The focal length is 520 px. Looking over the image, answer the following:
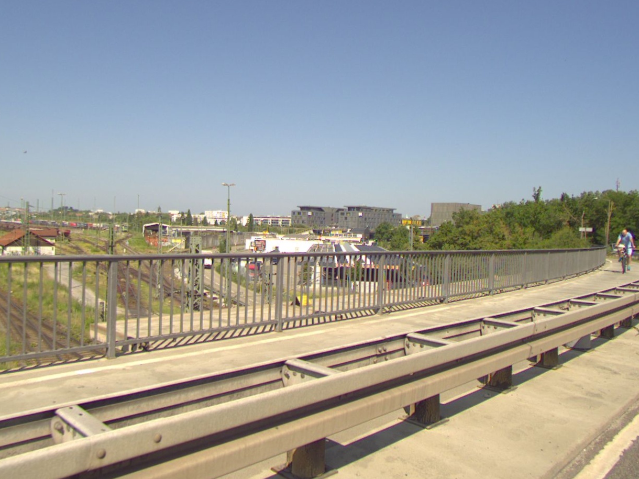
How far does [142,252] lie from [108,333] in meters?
39.3

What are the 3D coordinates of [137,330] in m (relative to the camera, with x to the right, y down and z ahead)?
(-16.29, 7.84, 44.91)

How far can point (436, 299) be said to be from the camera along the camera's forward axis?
10677 mm

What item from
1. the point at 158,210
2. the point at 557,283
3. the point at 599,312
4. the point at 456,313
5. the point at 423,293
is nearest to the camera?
the point at 599,312

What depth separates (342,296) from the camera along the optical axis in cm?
1029

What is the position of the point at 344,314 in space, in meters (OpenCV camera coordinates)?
(0.36, 1.10, 8.08)

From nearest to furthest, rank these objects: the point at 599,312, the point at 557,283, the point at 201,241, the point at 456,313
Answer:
the point at 599,312
the point at 456,313
the point at 557,283
the point at 201,241

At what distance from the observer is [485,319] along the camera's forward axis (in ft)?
28.4

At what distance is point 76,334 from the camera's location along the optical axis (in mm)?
41634

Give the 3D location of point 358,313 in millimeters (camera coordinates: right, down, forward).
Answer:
(580, 1112, 8290)

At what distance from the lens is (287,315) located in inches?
307

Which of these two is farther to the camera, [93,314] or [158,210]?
[158,210]

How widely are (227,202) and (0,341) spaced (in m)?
20.5

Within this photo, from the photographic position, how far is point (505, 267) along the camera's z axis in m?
12.8

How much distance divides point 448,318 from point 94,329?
41392 millimetres

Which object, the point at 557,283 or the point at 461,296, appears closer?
the point at 461,296

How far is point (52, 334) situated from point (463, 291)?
1602 inches

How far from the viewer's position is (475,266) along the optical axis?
1143 centimetres

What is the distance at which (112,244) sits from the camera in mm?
40957

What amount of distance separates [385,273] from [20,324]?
47.1 metres

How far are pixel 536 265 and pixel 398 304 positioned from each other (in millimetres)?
6745

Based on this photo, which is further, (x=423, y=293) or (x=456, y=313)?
(x=423, y=293)

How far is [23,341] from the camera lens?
3901 cm
